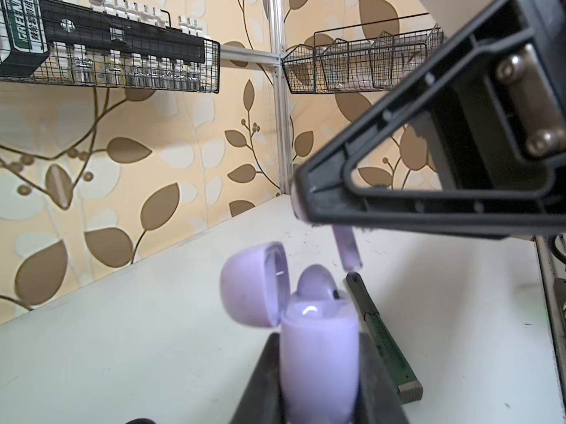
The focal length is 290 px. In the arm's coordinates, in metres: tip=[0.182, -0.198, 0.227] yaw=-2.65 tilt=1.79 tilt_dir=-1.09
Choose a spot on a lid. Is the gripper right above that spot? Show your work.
Lid: pixel (252, 281)
Where the gripper would land: (318, 352)
Error right in the picture ≈ -0.016 m
Error up in the picture ≈ -0.009 m, ignoring height (the point only appears above the landing spot because of the viewpoint)
Picture right, in the arm's axes = (cos(yaw), sin(yaw)) = (cos(-2.65), sin(-2.65)) = (-0.882, -0.472)
Picture up, in the arm's axes = (-sin(yaw), cos(yaw)) = (0.472, -0.882)
Move = error right × picture right + error up × picture up = -0.016 × (-0.882, -0.472) + (-0.009) × (0.472, -0.882) = (0.010, 0.015) m
Goal = tip + move = (0.182, -0.198) + (0.010, 0.015) = (0.192, -0.183) m
Length of the move = √(0.010² + 0.015²) = 0.018 m
Lined up (within 0.02 m)? 0.018 < 0.02, so yes
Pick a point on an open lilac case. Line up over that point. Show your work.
Open lilac case: pixel (319, 357)
Where the gripper would land: (318, 352)
Error right in the picture ≈ 0.001 m
Error up in the picture ≈ -0.024 m
Picture right, in the arm's axes = (cos(yaw), sin(yaw)) = (cos(-2.65), sin(-2.65)) = (-0.882, -0.472)
Picture up, in the arm's axes = (-sin(yaw), cos(yaw)) = (0.472, -0.882)
Move = error right × picture right + error up × picture up = 0.001 × (-0.882, -0.472) + (-0.024) × (0.472, -0.882) = (-0.012, 0.021) m
Goal = tip + move = (0.182, -0.198) + (-0.012, 0.021) = (0.170, -0.177) m
Length of the move = √((-0.012)² + 0.021²) = 0.024 m
Lined up to begin with (within 0.02 m)? 0.024 ≥ 0.02, so no
